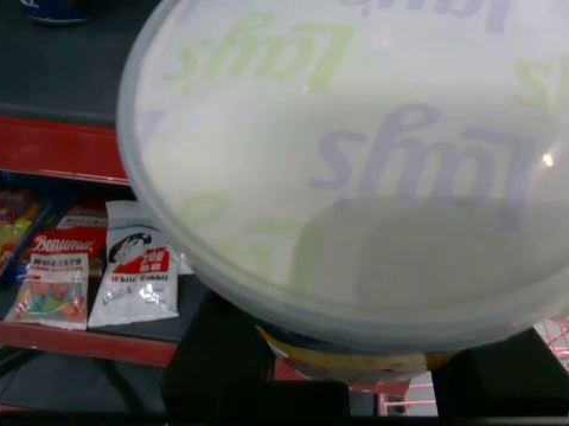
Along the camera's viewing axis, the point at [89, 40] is 0.366 meters out.
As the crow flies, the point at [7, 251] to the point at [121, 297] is 0.226 meters.
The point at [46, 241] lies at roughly 0.681 meters from the camera.
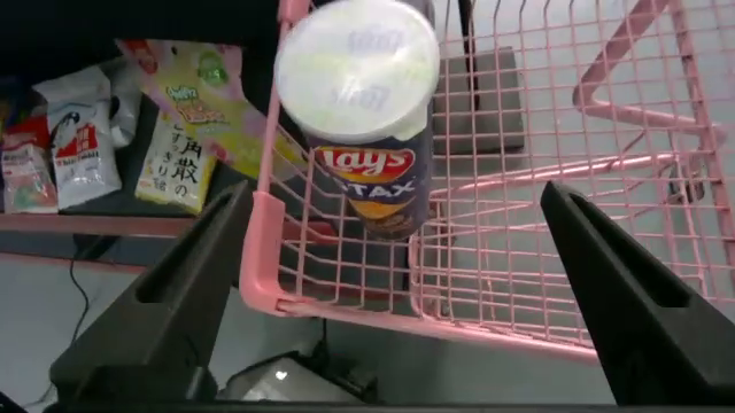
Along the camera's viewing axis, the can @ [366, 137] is 0.150 meters out.
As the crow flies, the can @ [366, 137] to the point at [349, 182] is 0.067 meters.
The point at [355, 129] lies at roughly 0.148 meters from the camera.
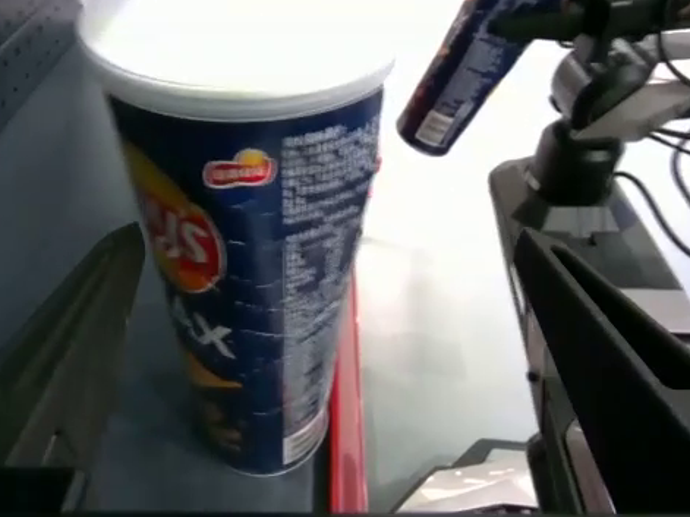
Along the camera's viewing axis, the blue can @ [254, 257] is 0.129 meters out.
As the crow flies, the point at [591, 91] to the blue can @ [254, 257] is 0.404 meters.
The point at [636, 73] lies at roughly 0.421 meters from the camera.
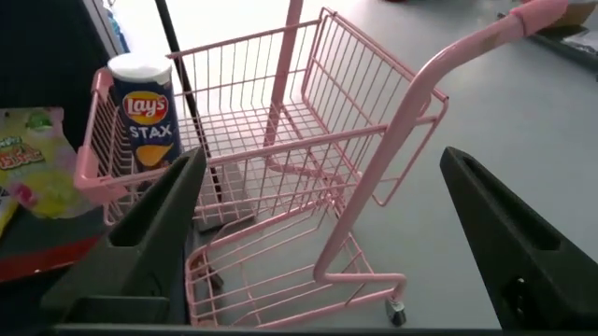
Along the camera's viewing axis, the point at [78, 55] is 0.613 meters out.
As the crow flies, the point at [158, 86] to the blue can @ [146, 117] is 0.047 meters.
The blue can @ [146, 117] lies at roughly 0.386 meters from the camera.
